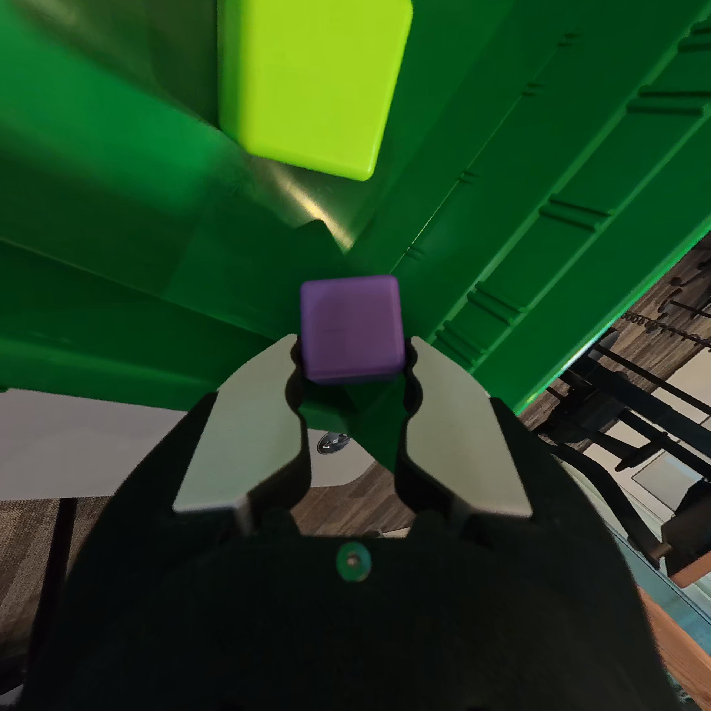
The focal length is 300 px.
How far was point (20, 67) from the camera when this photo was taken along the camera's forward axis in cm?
7.9

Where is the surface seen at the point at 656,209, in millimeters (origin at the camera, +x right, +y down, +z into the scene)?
(109, -53, 108)

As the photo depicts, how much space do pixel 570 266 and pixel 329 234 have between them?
0.11 meters

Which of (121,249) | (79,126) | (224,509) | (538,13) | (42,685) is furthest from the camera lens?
(538,13)

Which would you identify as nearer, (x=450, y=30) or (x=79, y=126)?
(x=79, y=126)

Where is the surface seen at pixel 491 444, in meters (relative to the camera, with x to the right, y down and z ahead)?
(0.035, 0.023, 0.077)

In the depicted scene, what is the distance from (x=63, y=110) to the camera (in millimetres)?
86

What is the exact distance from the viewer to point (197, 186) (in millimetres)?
111

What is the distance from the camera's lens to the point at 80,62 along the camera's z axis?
83 mm

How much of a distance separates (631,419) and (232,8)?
2.42 m

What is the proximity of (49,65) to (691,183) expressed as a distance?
202mm

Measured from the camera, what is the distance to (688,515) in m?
1.41

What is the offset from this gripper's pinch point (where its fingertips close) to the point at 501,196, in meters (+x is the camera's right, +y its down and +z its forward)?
(0.071, -0.070, -0.002)

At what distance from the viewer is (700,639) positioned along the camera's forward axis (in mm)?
3050

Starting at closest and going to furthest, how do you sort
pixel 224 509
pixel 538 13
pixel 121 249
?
pixel 224 509 → pixel 121 249 → pixel 538 13

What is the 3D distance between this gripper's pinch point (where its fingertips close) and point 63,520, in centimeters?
82.3

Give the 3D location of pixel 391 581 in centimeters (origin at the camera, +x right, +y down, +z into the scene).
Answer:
(0.6, 3.6, 4.8)

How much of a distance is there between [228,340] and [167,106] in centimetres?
8.4

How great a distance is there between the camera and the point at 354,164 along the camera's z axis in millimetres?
89

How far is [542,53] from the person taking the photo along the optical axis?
0.14m

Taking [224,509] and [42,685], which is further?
[224,509]

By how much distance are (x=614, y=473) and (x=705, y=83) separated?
663.9cm

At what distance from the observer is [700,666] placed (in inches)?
56.63

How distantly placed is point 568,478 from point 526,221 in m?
0.11

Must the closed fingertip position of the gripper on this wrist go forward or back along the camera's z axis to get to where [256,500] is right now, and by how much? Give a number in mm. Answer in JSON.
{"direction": "back", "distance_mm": 81}

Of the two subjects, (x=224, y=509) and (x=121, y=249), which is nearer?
(x=224, y=509)

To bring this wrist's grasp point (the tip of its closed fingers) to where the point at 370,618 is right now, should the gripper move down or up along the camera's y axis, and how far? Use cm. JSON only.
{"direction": "down", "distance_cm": 4.6}
